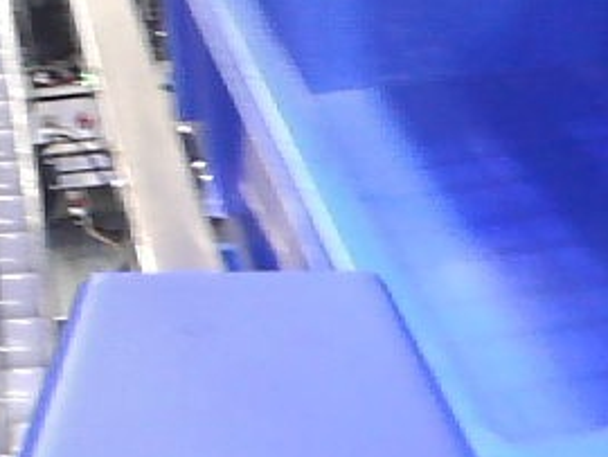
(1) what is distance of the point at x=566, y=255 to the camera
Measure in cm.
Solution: Somewhere near 57.4 cm.
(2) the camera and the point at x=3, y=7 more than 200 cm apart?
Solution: nope
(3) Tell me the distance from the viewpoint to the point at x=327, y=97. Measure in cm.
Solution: I'd estimate 69.1 cm.
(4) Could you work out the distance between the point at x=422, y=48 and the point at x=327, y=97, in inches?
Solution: It's about 2.6 in.
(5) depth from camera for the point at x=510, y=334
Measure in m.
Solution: Around 0.523 m.
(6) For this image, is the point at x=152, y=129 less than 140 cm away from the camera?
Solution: yep
